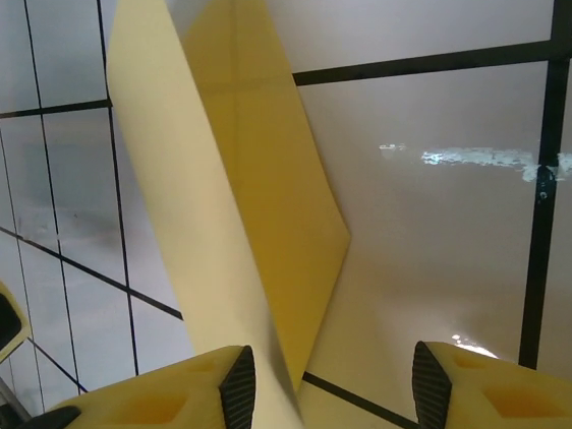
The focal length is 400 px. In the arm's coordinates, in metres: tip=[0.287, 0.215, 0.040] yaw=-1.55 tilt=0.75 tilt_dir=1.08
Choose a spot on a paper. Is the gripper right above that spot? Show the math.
Paper: at (267, 202)
Spot straight below the gripper: (395, 326)
Error right in the picture ≈ -0.047 m
Error up in the picture ≈ 0.035 m
Picture right, in the arm's axes = (cos(yaw), sin(yaw)) = (cos(-1.55), sin(-1.55)) = (0.021, -1.000)
Picture up, in the arm's axes = (-sin(yaw), cos(yaw)) = (1.000, 0.021)
Move = error right * picture right + error up * picture up = -0.047 * (0.021, -1.000) + 0.035 * (1.000, 0.021) = (0.034, 0.048) m
Target = tip + move = (0.287, 0.215) + (0.034, 0.048) = (0.321, 0.263) m
Distance to move = sqrt(0.034^2 + 0.048^2) = 0.059 m
Lined up (within 0.02 m)? 0.059 >= 0.02, so no
